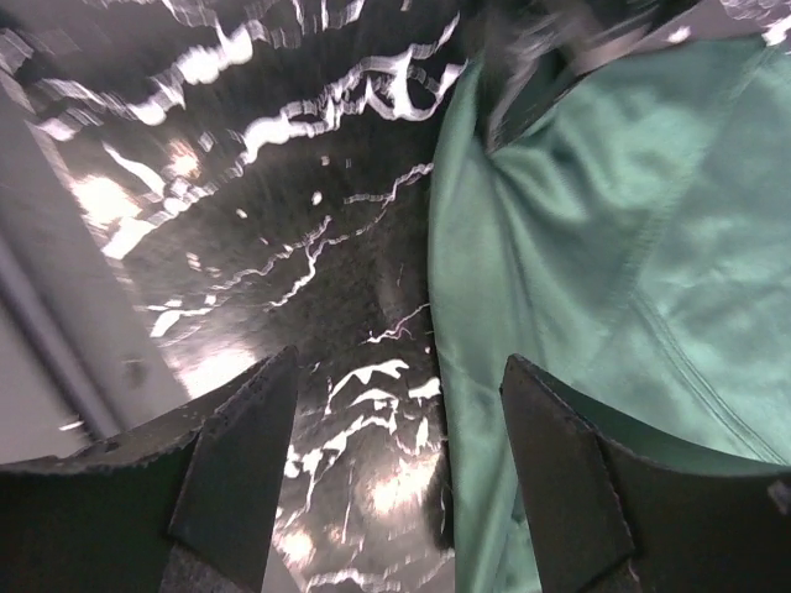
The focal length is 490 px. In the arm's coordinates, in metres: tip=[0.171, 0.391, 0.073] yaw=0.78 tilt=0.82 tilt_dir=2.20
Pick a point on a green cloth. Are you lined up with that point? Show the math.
Green cloth: at (613, 247)
Spot straight below the gripper: (375, 339)
Offset right in the image: about 0.109 m
Offset up in the image: about 0.039 m
Image right, in the arm's axes = (cos(yaw), sin(yaw)) = (cos(0.78), sin(0.78)) = (0.711, 0.703)
Image up, in the arm's axes = (-sin(yaw), cos(yaw)) = (-0.703, 0.711)
Move = offset right * image right + offset up * image up = 0.109 * (0.711, 0.703) + 0.039 * (-0.703, 0.711) = (0.050, 0.104) m
Goal = tip + move = (0.171, 0.391) + (0.050, 0.104) = (0.221, 0.495) m
Distance to move = sqrt(0.050^2 + 0.104^2) = 0.115 m
Lined up (within 0.02 m)? 0.115 >= 0.02, so no
